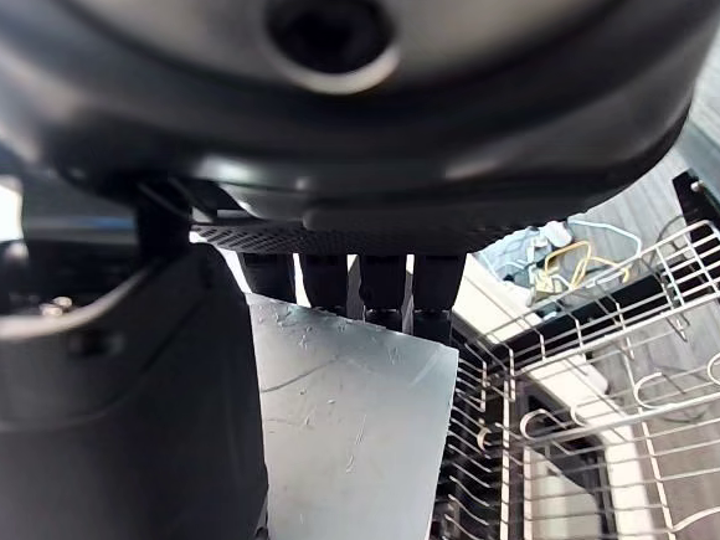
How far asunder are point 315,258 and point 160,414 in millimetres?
77

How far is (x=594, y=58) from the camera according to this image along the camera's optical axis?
0.05 meters

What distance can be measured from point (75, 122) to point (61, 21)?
1.2 centimetres

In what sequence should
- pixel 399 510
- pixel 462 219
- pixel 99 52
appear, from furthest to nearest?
pixel 399 510
pixel 462 219
pixel 99 52

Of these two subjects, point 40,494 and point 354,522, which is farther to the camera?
point 354,522

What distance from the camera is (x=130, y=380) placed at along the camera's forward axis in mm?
46

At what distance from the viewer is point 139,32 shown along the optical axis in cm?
4.6

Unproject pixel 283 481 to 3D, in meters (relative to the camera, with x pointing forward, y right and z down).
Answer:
(0.095, -0.020, 0.055)

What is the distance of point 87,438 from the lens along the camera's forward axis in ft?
0.15

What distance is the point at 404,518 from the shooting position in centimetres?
8.9

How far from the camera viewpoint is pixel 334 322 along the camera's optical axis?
127 millimetres

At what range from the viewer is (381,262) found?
12.5 centimetres

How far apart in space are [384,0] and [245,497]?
0.08m

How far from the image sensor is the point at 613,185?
0.213 feet

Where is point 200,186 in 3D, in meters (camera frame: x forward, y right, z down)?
(0.059, -0.025, -0.013)

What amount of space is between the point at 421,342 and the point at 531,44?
9.1cm

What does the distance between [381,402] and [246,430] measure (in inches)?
2.00

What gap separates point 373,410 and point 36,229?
0.291 feet

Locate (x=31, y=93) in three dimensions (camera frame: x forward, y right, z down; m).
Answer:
(0.049, -0.042, -0.023)

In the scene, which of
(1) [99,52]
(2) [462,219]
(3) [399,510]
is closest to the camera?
(1) [99,52]

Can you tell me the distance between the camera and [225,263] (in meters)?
0.06

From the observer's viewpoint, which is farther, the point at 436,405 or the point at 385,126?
the point at 436,405

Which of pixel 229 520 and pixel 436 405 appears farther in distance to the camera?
pixel 436 405
